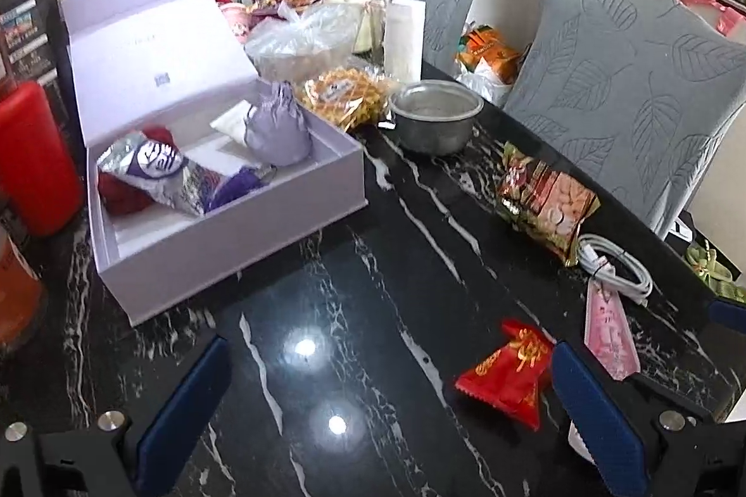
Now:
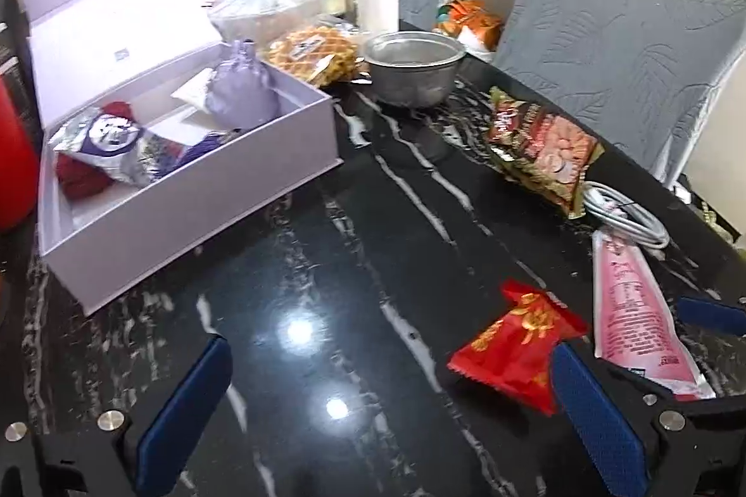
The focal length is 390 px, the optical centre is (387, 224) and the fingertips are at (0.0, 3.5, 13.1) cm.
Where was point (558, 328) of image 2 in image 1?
[546, 360]
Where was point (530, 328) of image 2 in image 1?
[523, 359]
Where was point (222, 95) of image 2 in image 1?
[262, 134]
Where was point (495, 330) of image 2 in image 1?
[494, 359]
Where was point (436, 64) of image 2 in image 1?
[456, 118]
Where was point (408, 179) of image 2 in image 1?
[426, 223]
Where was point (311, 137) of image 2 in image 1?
[343, 183]
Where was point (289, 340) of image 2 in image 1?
[320, 358]
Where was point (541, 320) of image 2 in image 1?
[532, 352]
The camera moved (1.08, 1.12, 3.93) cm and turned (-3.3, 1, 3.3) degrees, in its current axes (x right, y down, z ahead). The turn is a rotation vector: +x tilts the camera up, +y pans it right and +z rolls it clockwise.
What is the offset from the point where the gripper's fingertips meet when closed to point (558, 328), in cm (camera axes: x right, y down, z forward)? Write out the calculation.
Match in image 1: (546, 360)
Lens distortion: too large to triangulate
Estimated depth ≈ 16.1 cm
Right of the camera ≈ 7.8 cm
Down from the camera ≈ 4.7 cm
Offset = (right, down, depth) - fingertips = (7.8, 4.7, 16.1) - (0.0, 3.5, 13.1) = (7.8, 1.2, 3.0) cm
Between the fingers? no
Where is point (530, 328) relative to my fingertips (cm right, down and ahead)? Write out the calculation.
Match in image 1: (523, 359)
Lens distortion: too large to triangulate
Estimated depth ≈ 16.0 cm
Right of the camera ≈ 6.3 cm
Down from the camera ≈ 4.6 cm
Offset = (right, down, depth) - fingertips = (6.3, 4.6, 16.0) - (0.0, 3.5, 13.1) = (6.3, 1.1, 2.9) cm
Between the fingers? no
